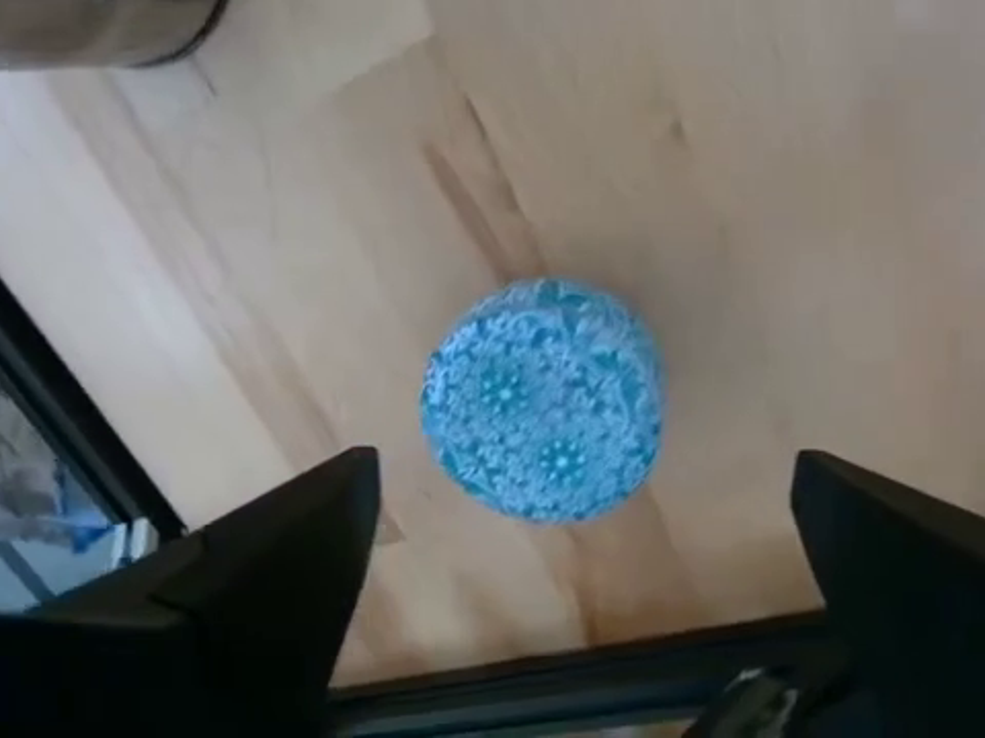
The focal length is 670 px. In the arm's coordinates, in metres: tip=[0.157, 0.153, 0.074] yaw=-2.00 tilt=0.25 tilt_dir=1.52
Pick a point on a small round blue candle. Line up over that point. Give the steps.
Small round blue candle: at (542, 400)
Spot straight below the gripper: (624, 366)
Error right in the image: about -0.018 m
Error up in the image: about -0.009 m
Image right, in the arm's axes = (cos(yaw), sin(yaw)) = (cos(-2.00), sin(-2.00)) = (-0.416, -0.909)
Image up, in the arm's axes = (-sin(yaw), cos(yaw)) = (0.909, -0.416)
Move = error right * image right + error up * image up = -0.018 * (-0.416, -0.909) + (-0.009) * (0.909, -0.416) = (-0.001, 0.020) m
Target = tip + move = (0.157, 0.153) + (-0.001, 0.020) = (0.156, 0.173) m
Length of the move = sqrt((-0.001)^2 + 0.020^2) = 0.02002 m
Lined up already (within 0.02 m)? 0.02002 >= 0.02, so no
